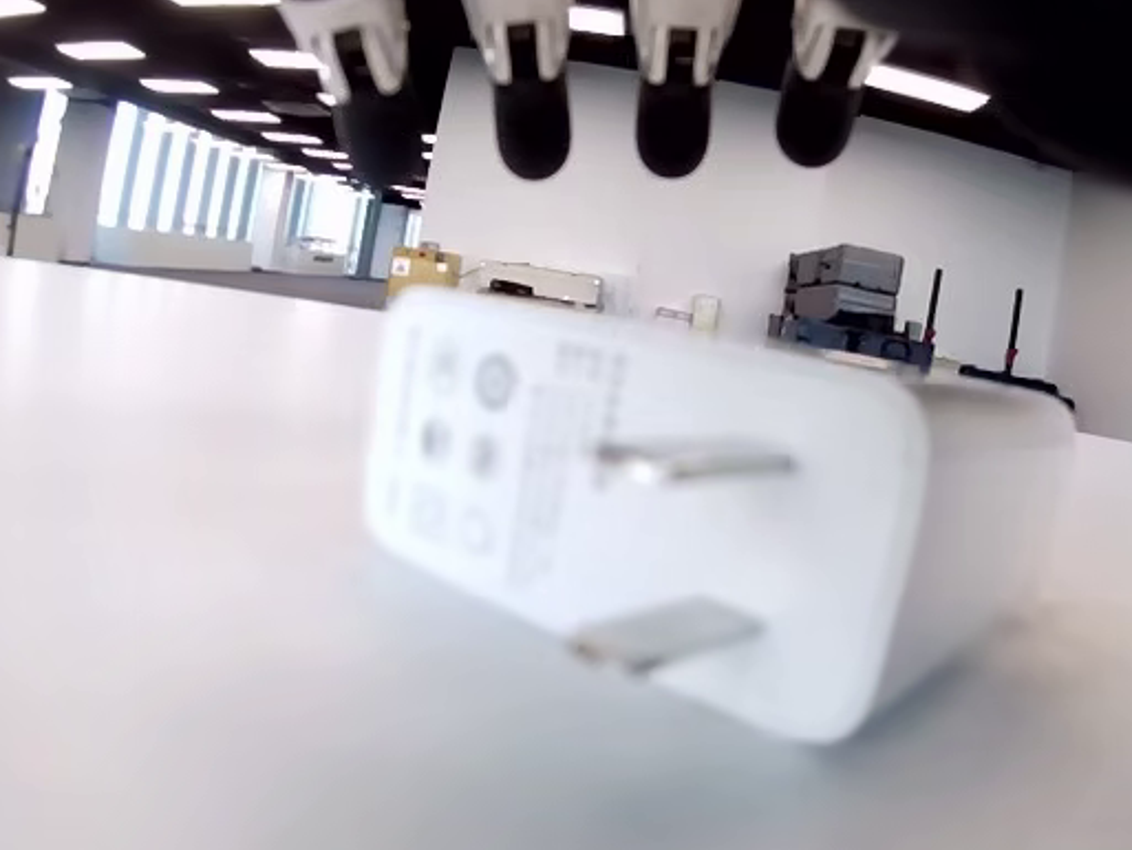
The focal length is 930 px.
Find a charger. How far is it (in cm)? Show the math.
Pixel: (696, 526)
Edges: (677, 691), (736, 342)
Size in the image = sqrt((736 - 677)**2 + (691 - 342)**2) = 354 px
Real size ~ 2.8 cm
Depth = focal length * real size / size in the image = 930 * 2.8 / 354 = 7.4 cm
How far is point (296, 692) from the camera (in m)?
0.06
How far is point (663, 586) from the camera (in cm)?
7.2
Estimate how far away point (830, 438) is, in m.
0.06
